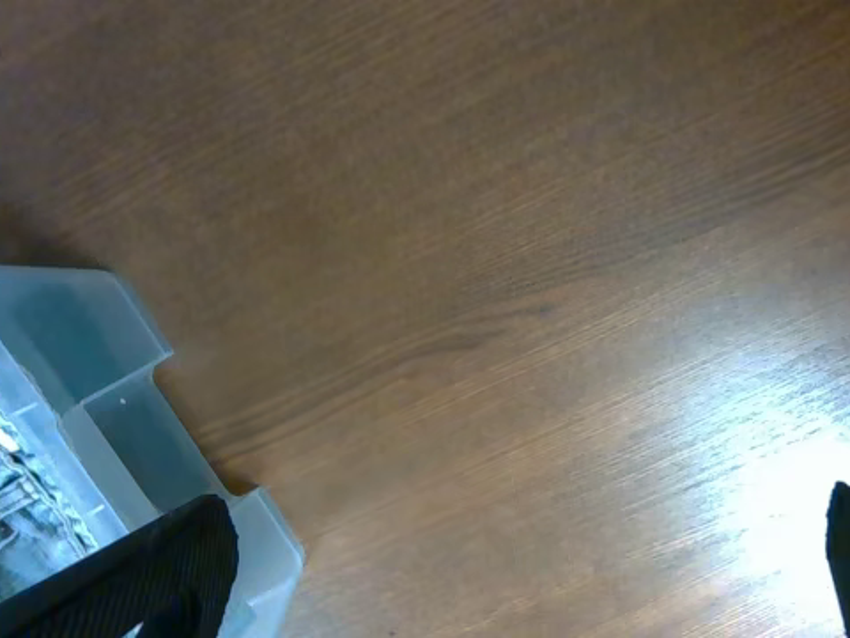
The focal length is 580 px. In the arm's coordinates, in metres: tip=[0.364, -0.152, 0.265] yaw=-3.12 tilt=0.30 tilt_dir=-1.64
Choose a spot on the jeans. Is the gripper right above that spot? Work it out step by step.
Jeans: pixel (18, 537)
Spot straight below the gripper: (496, 315)
Error right in the picture ≈ -0.237 m
Error up in the picture ≈ -0.100 m
Picture right, in the arm's axes = (cos(yaw), sin(yaw)) = (cos(-3.12), sin(-3.12)) = (-1.000, -0.022)
Picture up, in the arm's axes = (-sin(yaw), cos(yaw)) = (0.022, -1.000)
Move = error right * picture right + error up * picture up = -0.237 * (-1.000, -0.022) + (-0.100) * (0.022, -1.000) = (0.235, 0.105) m
New position = tip + move = (0.364, -0.152) + (0.235, 0.105) = (0.599, -0.047) m
Length of the move = sqrt(0.235^2 + 0.105^2) = 0.257 m
Lined up (within 0.02 m)? 0.257 >= 0.02, so no
